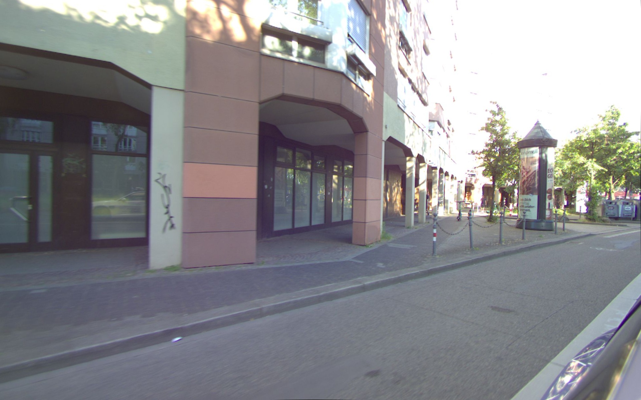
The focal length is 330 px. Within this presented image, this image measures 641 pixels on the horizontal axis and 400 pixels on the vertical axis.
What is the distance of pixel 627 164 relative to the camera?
1155 inches

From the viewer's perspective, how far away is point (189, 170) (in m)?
5.95

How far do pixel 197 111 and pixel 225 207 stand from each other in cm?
174

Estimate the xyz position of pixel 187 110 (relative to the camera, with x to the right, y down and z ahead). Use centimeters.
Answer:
(-230, -147, 594)

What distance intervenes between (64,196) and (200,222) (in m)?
3.78

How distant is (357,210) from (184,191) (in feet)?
16.2

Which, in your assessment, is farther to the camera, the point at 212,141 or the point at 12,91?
the point at 12,91

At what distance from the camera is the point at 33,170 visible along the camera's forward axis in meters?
7.11

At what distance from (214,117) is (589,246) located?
42.1 ft

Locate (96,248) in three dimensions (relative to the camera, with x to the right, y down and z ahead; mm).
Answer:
(-4903, 1138, 7416)

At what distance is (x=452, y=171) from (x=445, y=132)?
585 centimetres

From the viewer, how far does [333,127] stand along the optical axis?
31.2ft

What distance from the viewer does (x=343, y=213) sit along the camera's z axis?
14802 mm

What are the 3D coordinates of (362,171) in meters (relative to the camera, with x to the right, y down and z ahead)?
(1.29, -0.66, 9.27)

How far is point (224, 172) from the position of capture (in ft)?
20.4

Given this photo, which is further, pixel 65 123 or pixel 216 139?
pixel 65 123

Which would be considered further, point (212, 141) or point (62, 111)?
point (62, 111)

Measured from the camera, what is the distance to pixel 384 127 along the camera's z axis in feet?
35.1

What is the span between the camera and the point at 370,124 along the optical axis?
9.23 m

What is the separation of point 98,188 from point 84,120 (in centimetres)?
151

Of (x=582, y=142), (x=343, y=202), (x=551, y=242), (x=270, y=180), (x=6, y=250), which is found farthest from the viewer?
(x=582, y=142)

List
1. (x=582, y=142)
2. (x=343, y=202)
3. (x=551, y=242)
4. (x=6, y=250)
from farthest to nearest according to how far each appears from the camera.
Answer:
(x=582, y=142)
(x=343, y=202)
(x=551, y=242)
(x=6, y=250)

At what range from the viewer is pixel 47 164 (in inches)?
285
